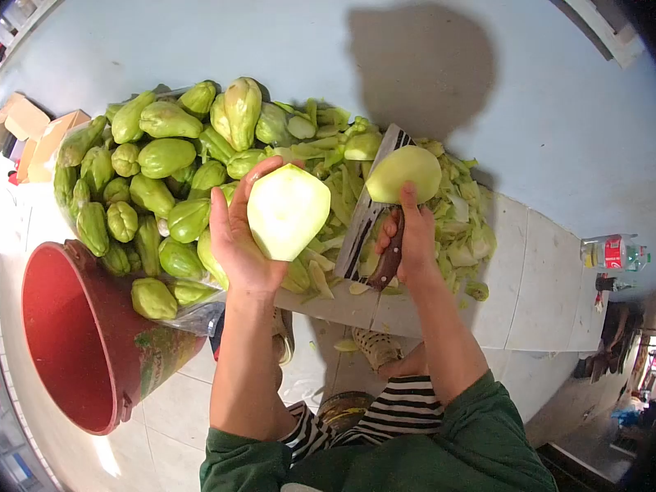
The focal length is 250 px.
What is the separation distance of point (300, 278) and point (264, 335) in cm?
20.6

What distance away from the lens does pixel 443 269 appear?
485 mm

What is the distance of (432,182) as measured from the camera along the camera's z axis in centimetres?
31.1

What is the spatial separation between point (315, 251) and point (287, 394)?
2.048ft

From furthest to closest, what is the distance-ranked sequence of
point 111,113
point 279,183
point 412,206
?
point 111,113 → point 412,206 → point 279,183

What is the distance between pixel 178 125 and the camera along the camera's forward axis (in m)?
0.36

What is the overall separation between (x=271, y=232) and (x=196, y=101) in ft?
1.13

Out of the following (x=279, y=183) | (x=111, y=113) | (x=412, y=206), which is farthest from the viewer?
(x=111, y=113)

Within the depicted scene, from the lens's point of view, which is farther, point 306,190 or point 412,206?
point 412,206

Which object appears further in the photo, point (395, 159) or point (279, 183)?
point (395, 159)

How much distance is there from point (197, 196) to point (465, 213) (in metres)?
0.53

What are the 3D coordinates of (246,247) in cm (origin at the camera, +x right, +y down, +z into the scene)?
(-8.0, 0.2, 23.7)

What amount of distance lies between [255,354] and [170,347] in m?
0.42

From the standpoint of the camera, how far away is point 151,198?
0.38 meters

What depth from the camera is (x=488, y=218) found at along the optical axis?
535 millimetres

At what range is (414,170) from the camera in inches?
11.71

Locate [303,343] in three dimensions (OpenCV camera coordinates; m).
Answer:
(-0.082, 0.331, 0.807)

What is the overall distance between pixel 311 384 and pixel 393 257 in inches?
26.53

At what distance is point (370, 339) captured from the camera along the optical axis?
29.58 inches

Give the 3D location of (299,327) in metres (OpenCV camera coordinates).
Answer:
(-0.093, 0.275, 0.817)

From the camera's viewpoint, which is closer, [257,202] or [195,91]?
[257,202]

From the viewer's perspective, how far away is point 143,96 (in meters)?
0.33

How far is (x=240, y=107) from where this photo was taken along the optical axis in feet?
1.19
